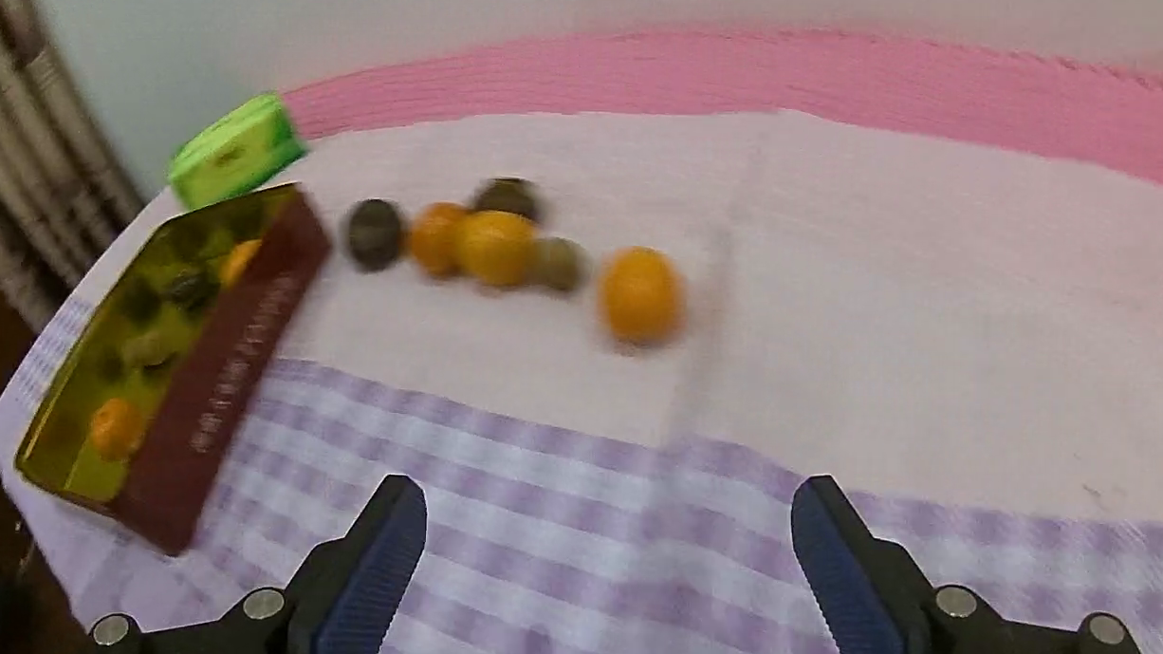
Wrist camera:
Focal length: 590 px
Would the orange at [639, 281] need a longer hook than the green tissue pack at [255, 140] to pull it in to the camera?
no
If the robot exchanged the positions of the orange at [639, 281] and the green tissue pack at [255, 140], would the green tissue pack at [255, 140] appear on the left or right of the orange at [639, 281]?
right
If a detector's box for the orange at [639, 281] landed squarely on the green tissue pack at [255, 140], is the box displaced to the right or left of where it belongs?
left
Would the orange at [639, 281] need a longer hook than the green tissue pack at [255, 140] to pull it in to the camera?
no
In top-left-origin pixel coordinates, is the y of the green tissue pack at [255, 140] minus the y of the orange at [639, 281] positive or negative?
negative
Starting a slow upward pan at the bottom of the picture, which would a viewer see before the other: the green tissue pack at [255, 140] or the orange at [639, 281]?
the orange
